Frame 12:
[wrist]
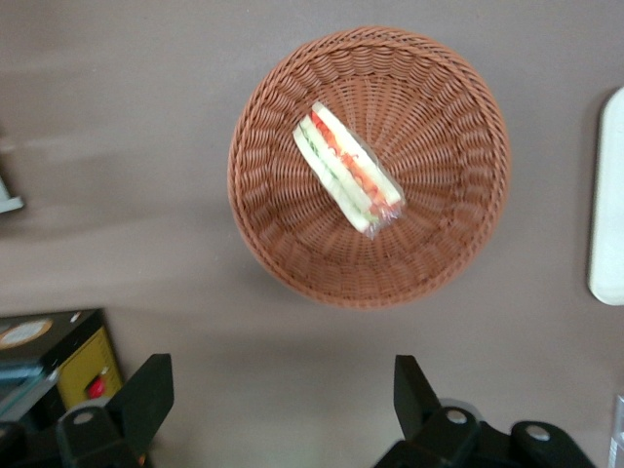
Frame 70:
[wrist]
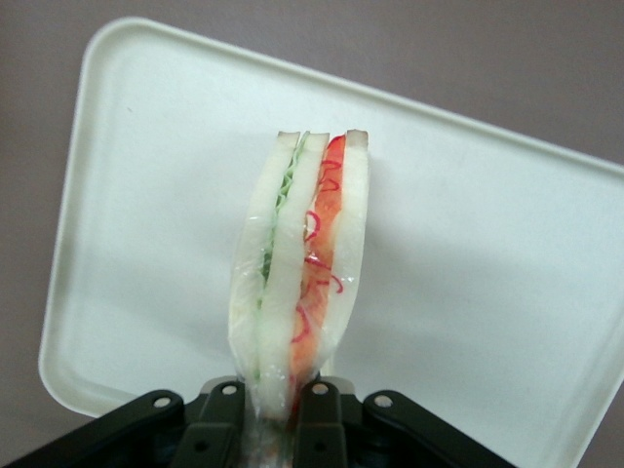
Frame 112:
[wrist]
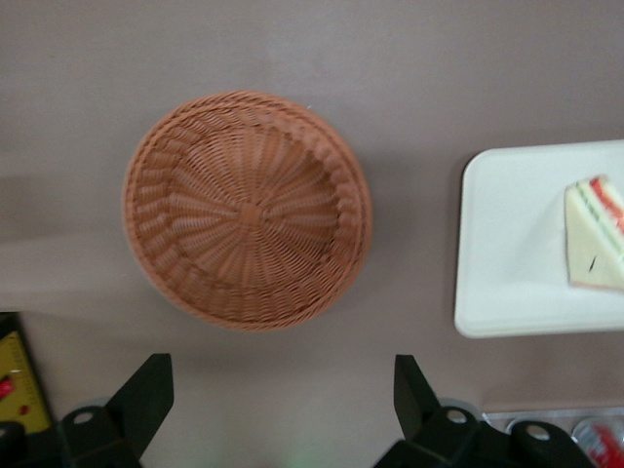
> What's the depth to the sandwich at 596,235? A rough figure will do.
45 cm
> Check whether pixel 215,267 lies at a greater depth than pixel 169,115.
yes
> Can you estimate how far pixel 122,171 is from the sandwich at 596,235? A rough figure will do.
59 cm
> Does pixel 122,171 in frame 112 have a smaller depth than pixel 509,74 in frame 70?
no
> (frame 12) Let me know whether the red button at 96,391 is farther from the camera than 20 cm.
yes
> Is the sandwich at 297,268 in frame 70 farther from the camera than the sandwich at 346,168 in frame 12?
no
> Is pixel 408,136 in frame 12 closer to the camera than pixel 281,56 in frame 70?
no
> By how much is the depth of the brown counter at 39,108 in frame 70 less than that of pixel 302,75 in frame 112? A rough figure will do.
20 cm
